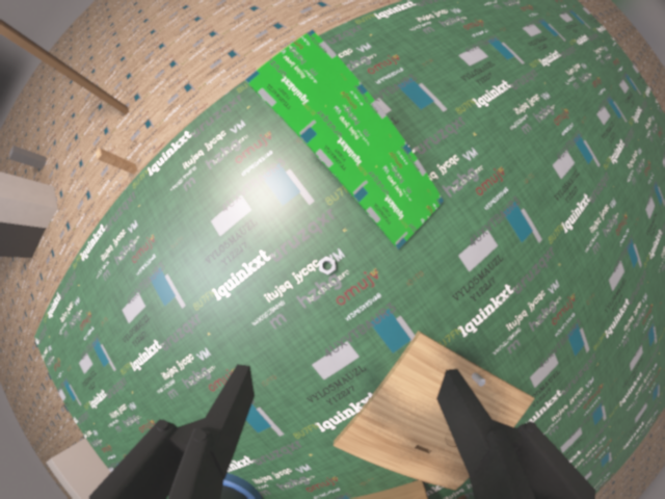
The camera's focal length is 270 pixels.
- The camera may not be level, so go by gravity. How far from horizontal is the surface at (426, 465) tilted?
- 0 degrees
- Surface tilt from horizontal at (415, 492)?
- 90 degrees
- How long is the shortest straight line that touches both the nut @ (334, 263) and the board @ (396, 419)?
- 11 cm
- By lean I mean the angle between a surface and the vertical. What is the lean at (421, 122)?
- 90 degrees
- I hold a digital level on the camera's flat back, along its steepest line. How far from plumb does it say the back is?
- 85 degrees
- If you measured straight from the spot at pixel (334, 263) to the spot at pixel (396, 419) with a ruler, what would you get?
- 19 cm
